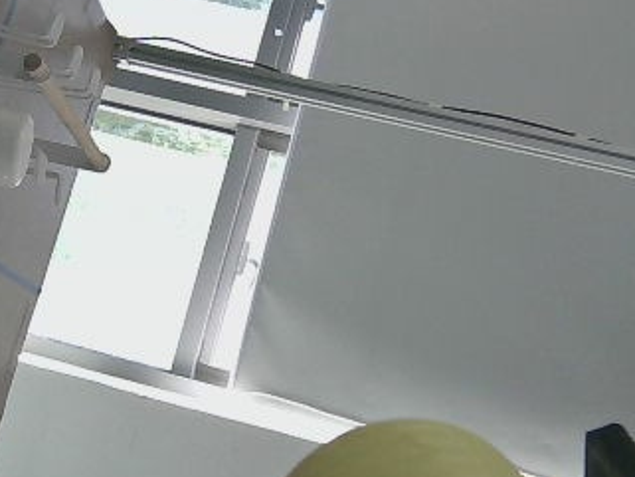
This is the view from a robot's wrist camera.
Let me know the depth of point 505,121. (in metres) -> Maybe 1.34m.
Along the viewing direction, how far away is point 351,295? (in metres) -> The depth is 2.54m.
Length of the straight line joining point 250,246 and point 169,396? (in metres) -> Straight line: 0.54m.
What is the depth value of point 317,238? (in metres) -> 2.58m, roughly.
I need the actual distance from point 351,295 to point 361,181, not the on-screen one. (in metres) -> Just about 0.33m.
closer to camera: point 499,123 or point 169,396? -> It's point 499,123.
